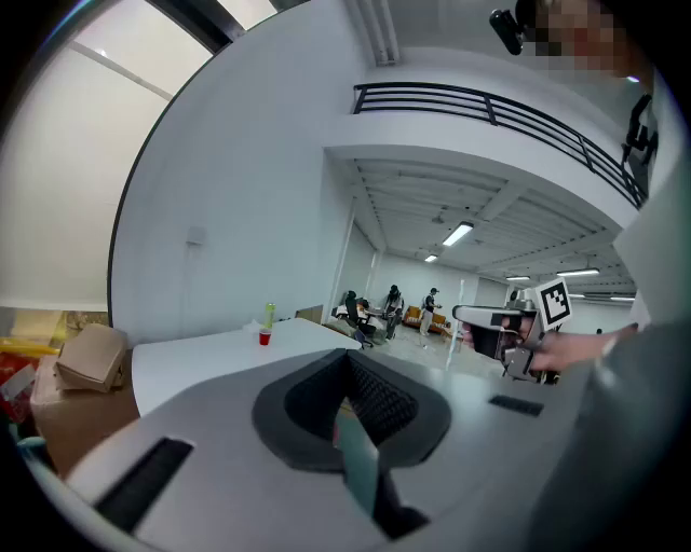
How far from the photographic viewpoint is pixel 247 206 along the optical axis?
2.763ft

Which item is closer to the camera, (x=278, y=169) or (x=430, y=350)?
(x=278, y=169)

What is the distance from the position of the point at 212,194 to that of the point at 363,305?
5.172m

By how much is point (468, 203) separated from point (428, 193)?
60.9 cm

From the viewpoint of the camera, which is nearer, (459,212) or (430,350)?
(459,212)

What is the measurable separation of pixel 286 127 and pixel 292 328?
1430 millimetres

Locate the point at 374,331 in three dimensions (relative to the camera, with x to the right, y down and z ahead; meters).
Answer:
(0.643, 1.272, 3.472)

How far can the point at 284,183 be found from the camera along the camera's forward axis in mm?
1056

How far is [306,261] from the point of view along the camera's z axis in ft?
5.225

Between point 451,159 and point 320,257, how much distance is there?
5.291 feet

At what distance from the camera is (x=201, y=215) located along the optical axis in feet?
1.983

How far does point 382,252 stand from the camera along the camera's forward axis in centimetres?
540.2

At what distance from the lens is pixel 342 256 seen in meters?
2.413

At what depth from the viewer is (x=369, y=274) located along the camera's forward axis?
549.0cm

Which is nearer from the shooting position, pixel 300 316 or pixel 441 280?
pixel 300 316

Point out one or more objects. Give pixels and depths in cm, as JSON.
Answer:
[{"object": "cup", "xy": [265, 337], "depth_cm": 76.5}]

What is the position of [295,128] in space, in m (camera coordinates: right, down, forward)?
(-0.369, -1.083, 0.941)

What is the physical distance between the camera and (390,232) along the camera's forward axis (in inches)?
168.46
